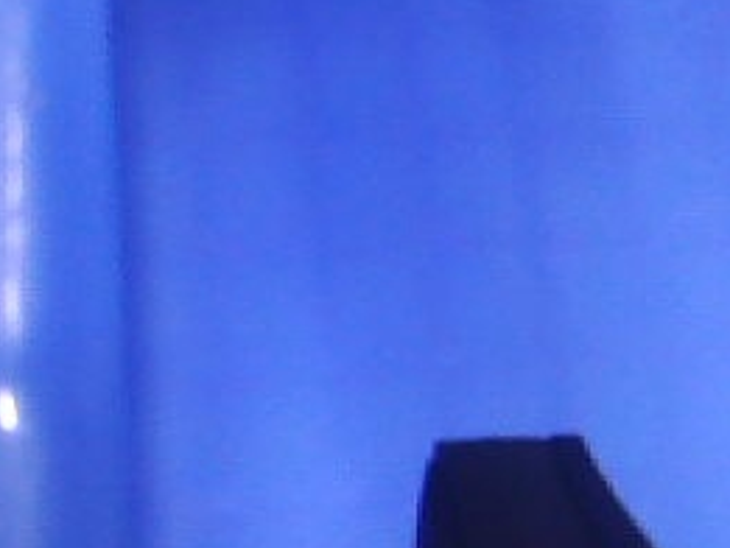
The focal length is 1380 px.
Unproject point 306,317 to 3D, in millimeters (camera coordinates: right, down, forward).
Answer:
(-11, 8, 259)

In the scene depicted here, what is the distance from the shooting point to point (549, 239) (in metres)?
0.267

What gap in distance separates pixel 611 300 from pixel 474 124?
1.65 inches

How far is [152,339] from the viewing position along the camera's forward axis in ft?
0.846

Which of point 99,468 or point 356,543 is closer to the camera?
point 99,468

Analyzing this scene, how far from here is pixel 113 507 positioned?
0.301 feet

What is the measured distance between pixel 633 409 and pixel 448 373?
0.114 ft

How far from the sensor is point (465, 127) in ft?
0.888

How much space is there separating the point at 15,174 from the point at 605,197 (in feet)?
0.605

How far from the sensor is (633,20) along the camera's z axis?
280 mm

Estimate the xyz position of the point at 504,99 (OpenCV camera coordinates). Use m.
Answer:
(0.027, -0.034, 0.273)

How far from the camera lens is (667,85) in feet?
0.910

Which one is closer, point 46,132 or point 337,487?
point 46,132

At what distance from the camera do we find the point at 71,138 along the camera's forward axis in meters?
0.104

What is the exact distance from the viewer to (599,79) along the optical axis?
10.89 inches

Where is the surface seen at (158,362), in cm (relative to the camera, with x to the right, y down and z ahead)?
(-3.8, 1.7, 25.7)

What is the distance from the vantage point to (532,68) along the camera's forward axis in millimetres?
275

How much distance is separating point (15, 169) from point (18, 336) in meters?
0.014

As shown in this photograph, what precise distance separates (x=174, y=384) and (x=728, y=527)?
10.3 cm

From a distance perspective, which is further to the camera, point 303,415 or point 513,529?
point 303,415

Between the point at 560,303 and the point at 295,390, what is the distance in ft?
0.171
